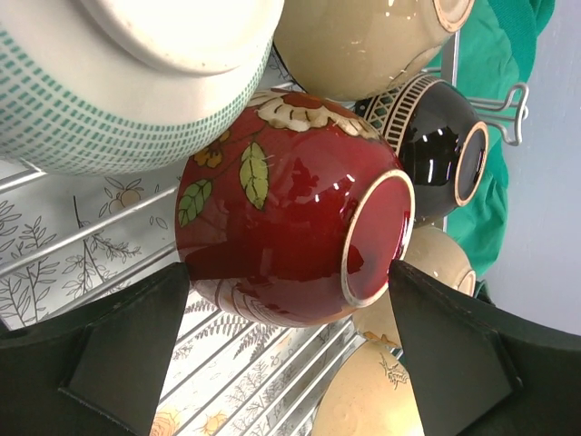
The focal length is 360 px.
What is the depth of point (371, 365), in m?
0.284
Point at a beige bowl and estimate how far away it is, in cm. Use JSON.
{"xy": [368, 400], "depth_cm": 26.4}
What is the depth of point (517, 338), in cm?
6.8
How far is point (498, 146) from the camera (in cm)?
43.3
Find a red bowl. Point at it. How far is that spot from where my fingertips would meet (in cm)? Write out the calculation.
Where the fingertips would meet: pixel (287, 268), depth ≈ 14.9 cm
Red bowl: pixel (295, 206), depth ≈ 12.1 cm
Forward = object depth - fingertip depth = 12.1 - 14.9 = -2.8 cm
Right of the fingertips ≈ 0.3 cm
Down from the fingertips ≈ -2.4 cm
Straight-line distance = √(forward² + right² + down²) = √((-2.8)² + 0.3² + (-2.4)²) = 3.7 cm
